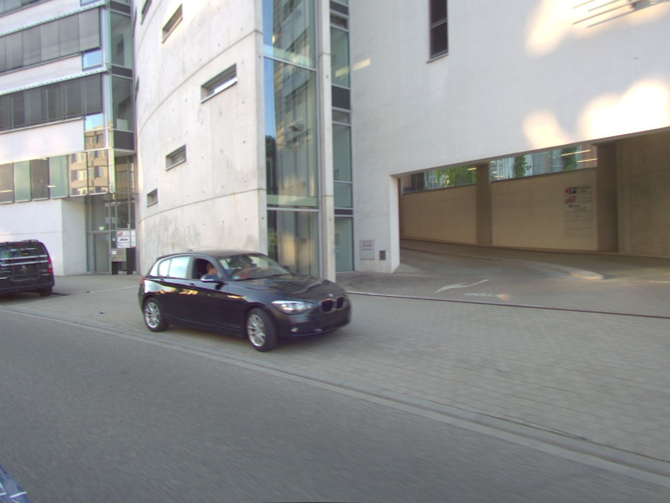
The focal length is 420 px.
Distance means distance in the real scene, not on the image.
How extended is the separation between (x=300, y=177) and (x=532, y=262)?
844 centimetres

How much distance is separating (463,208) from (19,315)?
20.3 meters

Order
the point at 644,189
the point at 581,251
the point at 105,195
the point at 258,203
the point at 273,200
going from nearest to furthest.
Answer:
the point at 258,203 < the point at 273,200 < the point at 644,189 < the point at 581,251 < the point at 105,195

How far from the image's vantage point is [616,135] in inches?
423

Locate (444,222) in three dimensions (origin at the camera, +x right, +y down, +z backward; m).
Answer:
(6.24, -1.60, -24.13)

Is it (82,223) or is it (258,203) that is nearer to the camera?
(258,203)

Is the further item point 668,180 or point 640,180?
point 640,180

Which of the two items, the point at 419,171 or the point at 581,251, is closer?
the point at 419,171

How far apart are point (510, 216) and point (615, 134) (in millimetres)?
11245

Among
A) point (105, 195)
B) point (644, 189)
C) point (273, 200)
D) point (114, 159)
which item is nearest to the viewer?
point (273, 200)

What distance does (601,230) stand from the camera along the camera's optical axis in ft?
61.2

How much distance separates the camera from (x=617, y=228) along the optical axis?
60.0 feet

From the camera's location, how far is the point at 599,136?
1080 centimetres

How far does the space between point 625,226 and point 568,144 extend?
7240 millimetres

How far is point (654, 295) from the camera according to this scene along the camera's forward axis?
8557 millimetres

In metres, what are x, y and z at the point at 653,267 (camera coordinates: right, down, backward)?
(9.10, 0.44, -12.40)

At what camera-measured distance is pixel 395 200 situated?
15.5m

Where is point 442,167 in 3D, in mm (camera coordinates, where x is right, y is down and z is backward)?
(3543, -2716, -14013)

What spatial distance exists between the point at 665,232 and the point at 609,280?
6.49 meters

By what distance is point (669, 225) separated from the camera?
48.4ft

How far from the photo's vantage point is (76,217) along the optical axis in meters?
22.2

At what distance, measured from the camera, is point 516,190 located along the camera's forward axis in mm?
21354

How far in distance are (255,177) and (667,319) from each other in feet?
28.6
